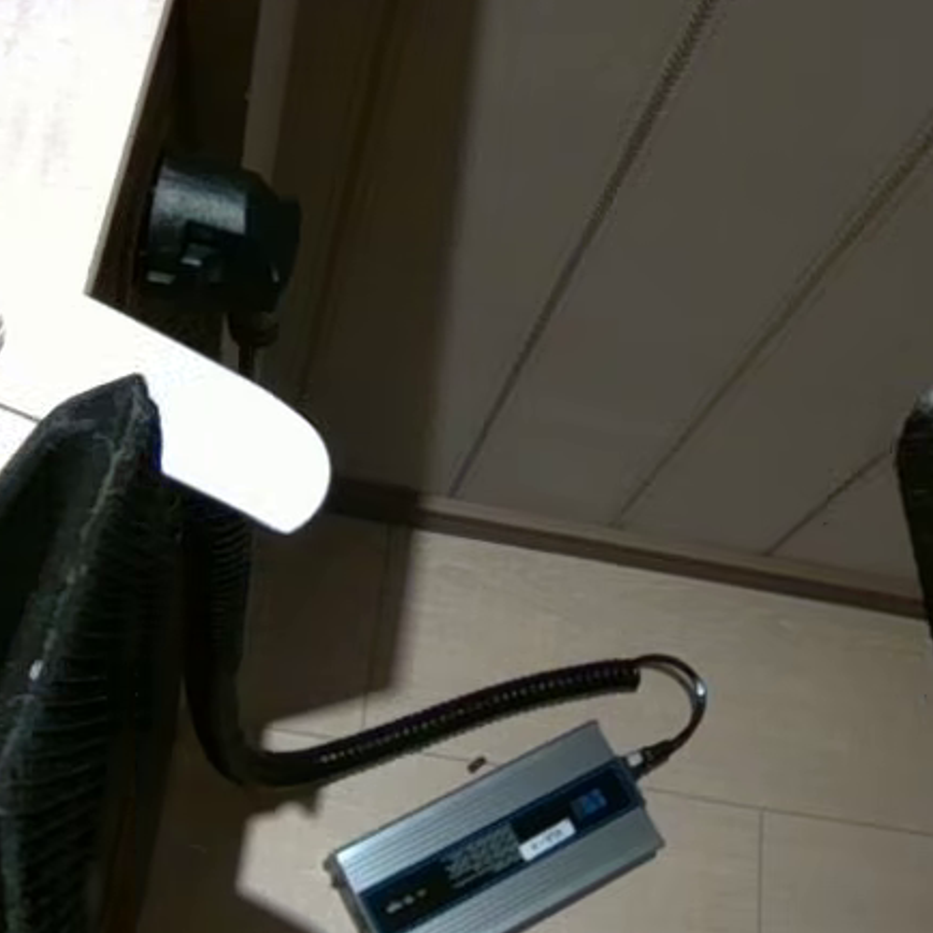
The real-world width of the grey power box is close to 11.6 cm.
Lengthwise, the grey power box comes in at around 24.4 cm.
